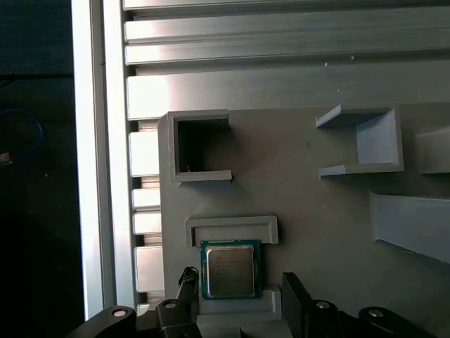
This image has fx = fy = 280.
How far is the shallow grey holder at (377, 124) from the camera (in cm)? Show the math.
Physical size ~ 3.6 cm
Edge pixels: (356, 107), (361, 172)
Apparent size = sqrt((361 - 356)**2 + (172 - 107)**2) = 65 px
Depth = focal length * physical size / apparent size = 280 * 3.6 / 65 = 15.5 cm
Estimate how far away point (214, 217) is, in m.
0.19
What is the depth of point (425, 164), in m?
0.18
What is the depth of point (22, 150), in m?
1.07
